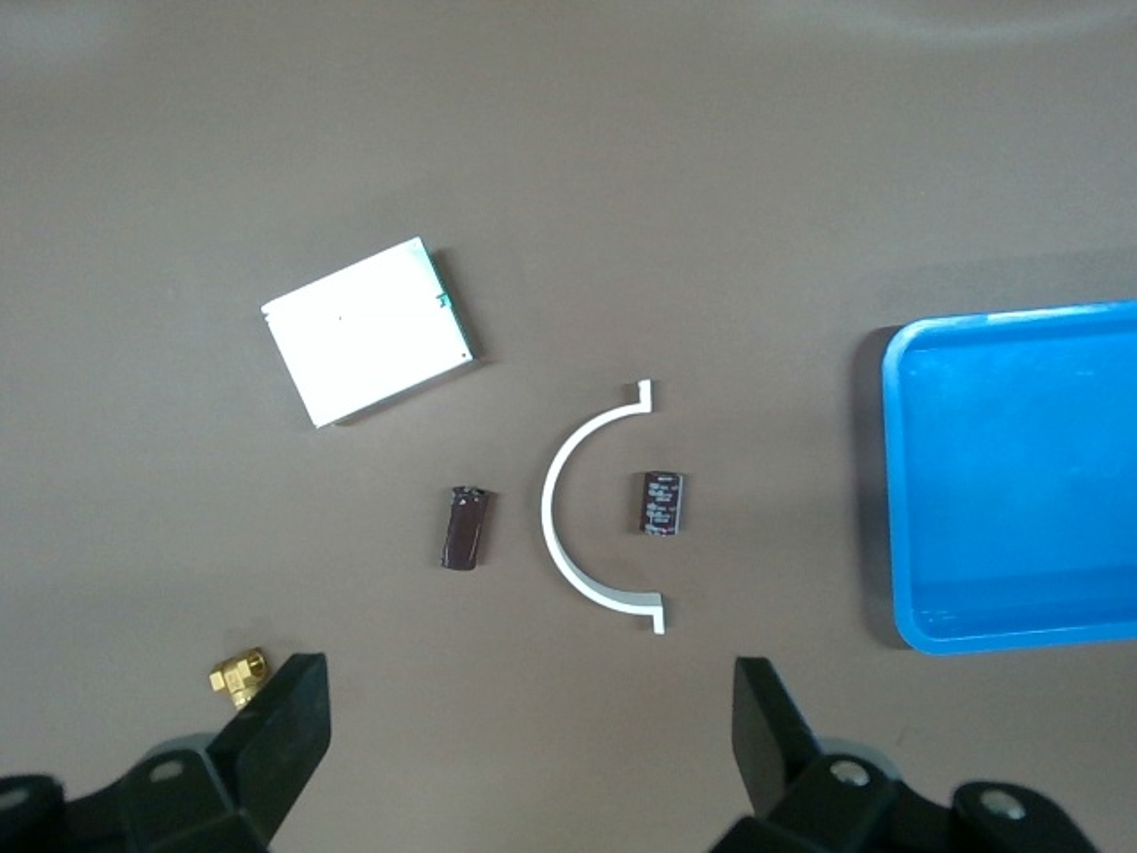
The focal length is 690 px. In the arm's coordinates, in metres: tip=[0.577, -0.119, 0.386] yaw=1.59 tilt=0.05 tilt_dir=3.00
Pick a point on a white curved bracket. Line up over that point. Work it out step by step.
White curved bracket: at (629, 603)
Where the gripper would land: (559, 491)
Offset right in the picture: about 0.054 m
Offset up in the picture: about -0.088 m
Picture right, in the arm's axes = (cos(yaw), sin(yaw)) = (cos(1.59), sin(1.59)) = (-0.019, 1.000)
Picture up, in the arm's axes = (-sin(yaw), cos(yaw)) = (-1.000, -0.019)
Move = offset right * picture right + offset up * picture up = 0.054 * (-0.019, 1.000) + (-0.088) * (-1.000, -0.019) = (0.087, 0.056) m
New position = tip + move = (0.577, -0.119) + (0.087, 0.056) = (0.664, -0.063) m
Distance to move = sqrt(0.087^2 + 0.056^2) = 0.103 m
Lined up already (within 0.02 m)? 0.103 >= 0.02, so no
